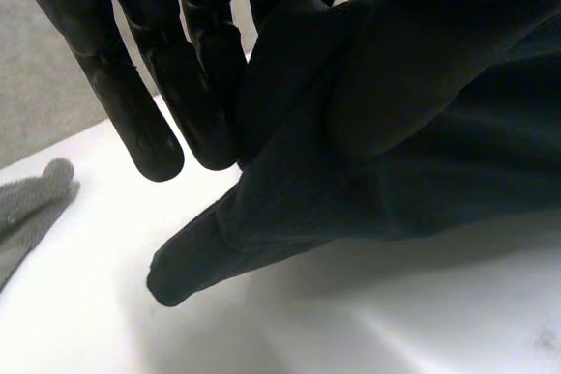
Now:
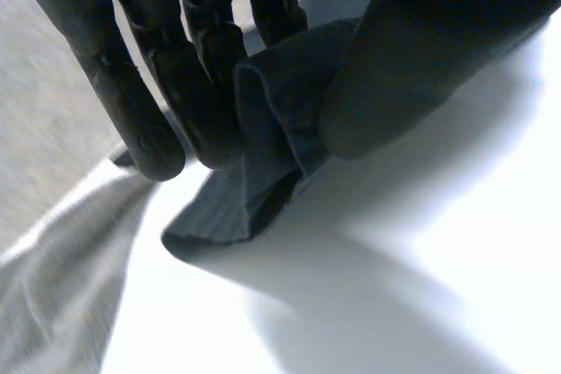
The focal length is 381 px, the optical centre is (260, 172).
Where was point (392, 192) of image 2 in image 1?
[322, 285]
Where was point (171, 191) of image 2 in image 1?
[90, 211]
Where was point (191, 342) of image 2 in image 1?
out of view
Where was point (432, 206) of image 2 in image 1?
[362, 314]
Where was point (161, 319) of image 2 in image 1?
[13, 369]
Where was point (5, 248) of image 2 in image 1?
out of view
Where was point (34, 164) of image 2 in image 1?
out of view
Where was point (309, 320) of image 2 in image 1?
out of view
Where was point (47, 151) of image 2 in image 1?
out of view
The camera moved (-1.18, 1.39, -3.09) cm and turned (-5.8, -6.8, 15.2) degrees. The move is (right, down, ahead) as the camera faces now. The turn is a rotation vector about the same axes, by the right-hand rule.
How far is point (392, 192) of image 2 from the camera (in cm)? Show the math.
Same point in image 1: (322, 285)
Lens distortion: small
Without the rotation = (322, 285) rotated by (5.8, 6.8, -15.2) degrees = (390, 221)
Shift in y = 221 - 192 = 29 px
Pixels from centre = 221 - 172 = 49 px
Depth = (focal length * move down - pixels from centre * move ahead) / shift = (381 * 1.39 - 49 * (-3.09)) / 29 = (529.59 - (-151.41)) / 29 = 681 / 29 = 23.5 cm
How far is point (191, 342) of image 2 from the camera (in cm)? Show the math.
Same point in image 1: out of view, so can't triangulate
Estimated depth: about 24.1 cm
